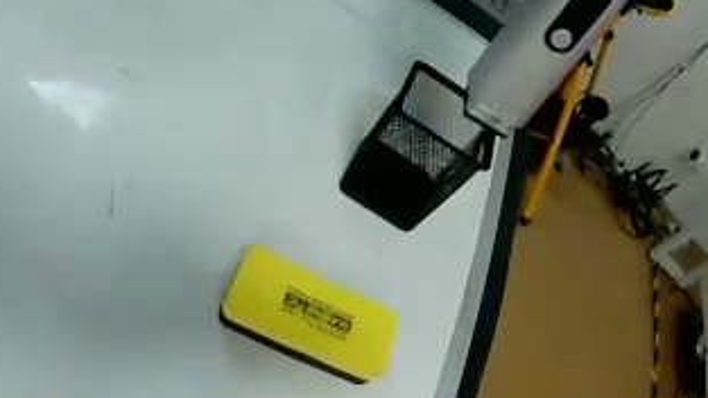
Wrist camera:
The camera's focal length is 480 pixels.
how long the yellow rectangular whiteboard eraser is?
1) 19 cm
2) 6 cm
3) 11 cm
3
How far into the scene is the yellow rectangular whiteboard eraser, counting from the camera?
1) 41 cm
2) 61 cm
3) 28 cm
3
